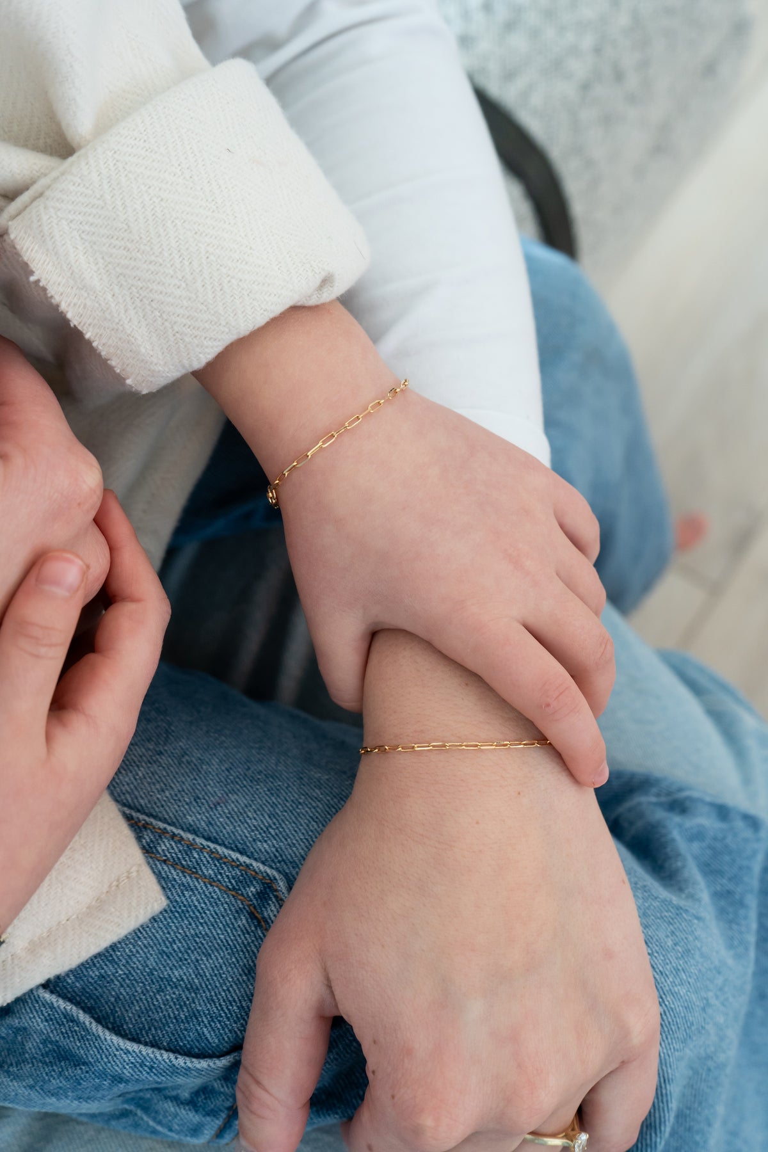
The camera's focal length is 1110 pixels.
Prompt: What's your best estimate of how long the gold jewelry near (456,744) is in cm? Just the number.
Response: 5.2

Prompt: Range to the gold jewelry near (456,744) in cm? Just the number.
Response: 30.3

